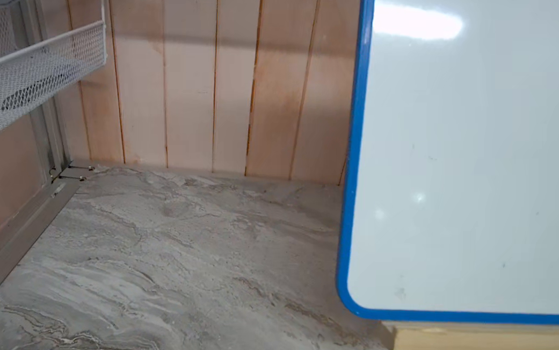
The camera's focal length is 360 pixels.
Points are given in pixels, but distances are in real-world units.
The spot at x=15, y=296 from the spot at x=223, y=318, distance?
Answer: 18.2 cm.
Tell which is farther away: the spot at x=426, y=114 or the spot at x=223, y=318.
Answer: The spot at x=223, y=318.
Please estimate how far the spot at x=30, y=315 lies from the spot at x=426, y=114.
Answer: 30.8 cm.
whats closer to the camera the spot at x=271, y=163 or the spot at x=30, y=315
Answer: The spot at x=30, y=315.
What depth would a depth sensor at the camera report for the spot at x=33, y=16?
Answer: 40.7 cm.
i need the depth for the spot at x=151, y=176
Answer: 46.8 cm.
